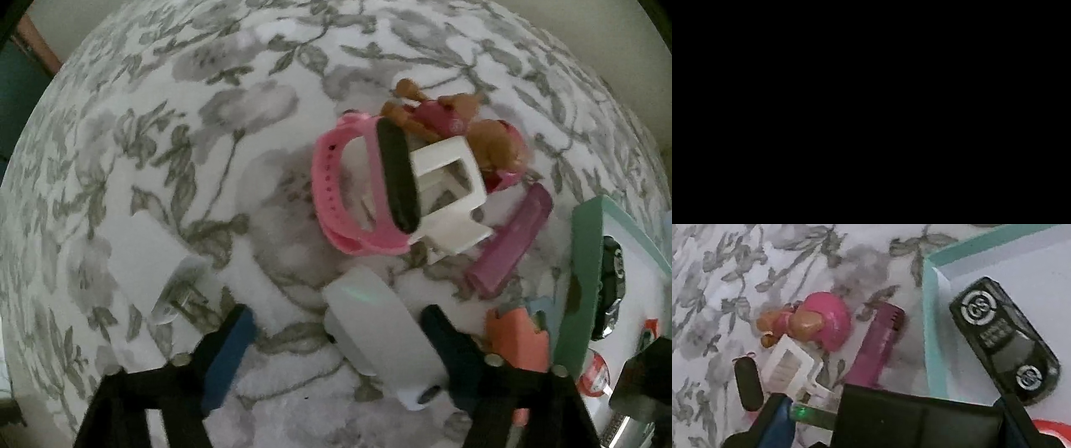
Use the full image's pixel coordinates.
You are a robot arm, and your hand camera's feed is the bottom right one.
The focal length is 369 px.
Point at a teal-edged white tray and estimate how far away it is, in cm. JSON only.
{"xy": [933, 335], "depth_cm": 19.2}
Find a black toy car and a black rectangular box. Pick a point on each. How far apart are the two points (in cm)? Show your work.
Black toy car: pixel (1005, 341), depth ≈ 16.7 cm
Black rectangular box: pixel (919, 443), depth ≈ 9.4 cm
Offset across the image ≈ 5.1 cm
Depth offset = 16.7 - 9.4 = 7.3 cm
Total distance = √(offset across the image² + depth offset²) = √(5.1² + 7.3²) = 8.9 cm
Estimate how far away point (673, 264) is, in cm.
50.6
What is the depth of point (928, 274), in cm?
20.5
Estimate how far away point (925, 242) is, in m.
0.251
